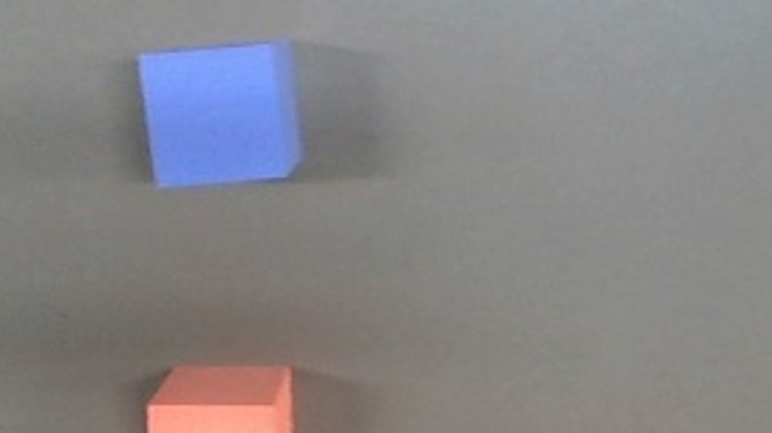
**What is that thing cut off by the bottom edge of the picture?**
It is a salmon-orange block.

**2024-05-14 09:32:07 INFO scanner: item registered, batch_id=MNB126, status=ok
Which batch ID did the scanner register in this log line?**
Batch ID MNB126

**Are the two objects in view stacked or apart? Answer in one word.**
Apart

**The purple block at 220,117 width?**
6.7 cm

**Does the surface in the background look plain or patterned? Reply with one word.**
Plain

